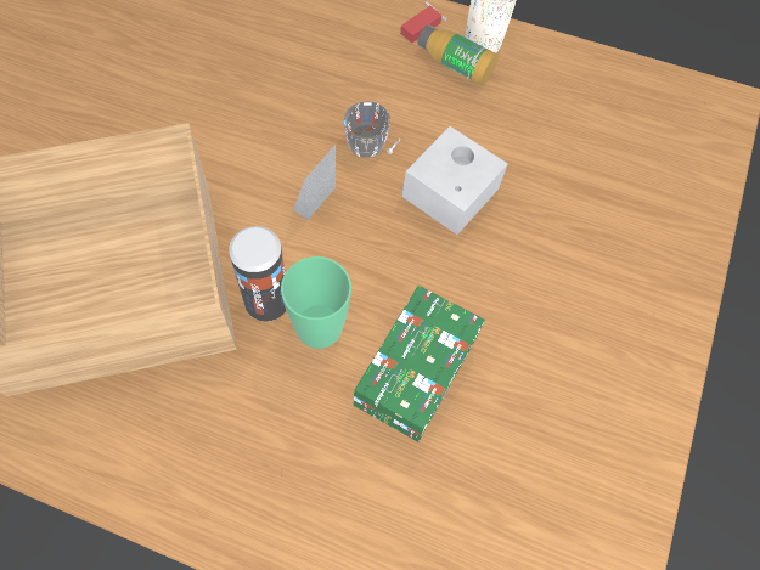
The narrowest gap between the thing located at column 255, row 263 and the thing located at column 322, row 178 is 9.6 cm.
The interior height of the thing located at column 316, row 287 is 10.0 cm.
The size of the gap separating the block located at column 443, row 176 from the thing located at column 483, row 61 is 11.4 cm.
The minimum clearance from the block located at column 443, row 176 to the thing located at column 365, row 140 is 5.8 cm.
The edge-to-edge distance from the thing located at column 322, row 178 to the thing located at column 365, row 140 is 5.0 cm.
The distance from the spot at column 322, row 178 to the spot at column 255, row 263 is 19.0 cm.
